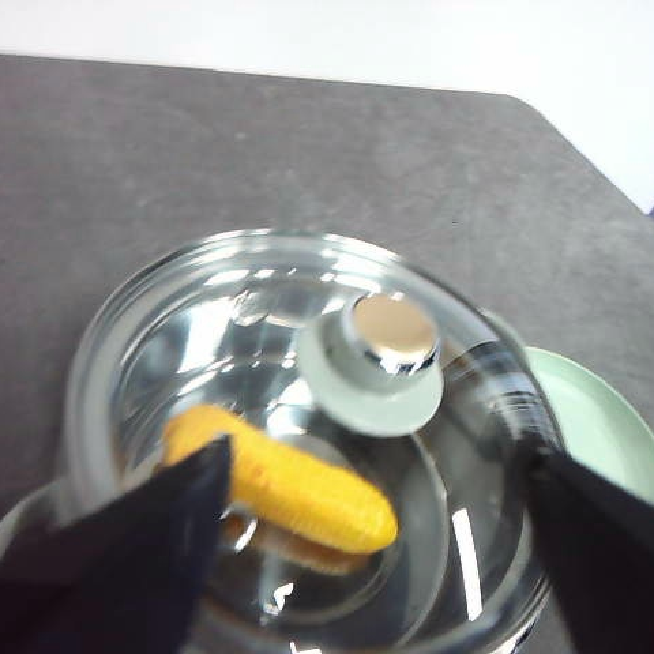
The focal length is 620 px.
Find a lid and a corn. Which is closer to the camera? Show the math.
Lid: pixel (367, 367), depth ≈ 25.1 cm
Corn: pixel (290, 489), depth ≈ 29.8 cm
Compare the depths: 25.1 < 29.8
Closer to the camera: lid
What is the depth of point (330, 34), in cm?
79.4
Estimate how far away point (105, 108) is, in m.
0.624
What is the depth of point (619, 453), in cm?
54.4
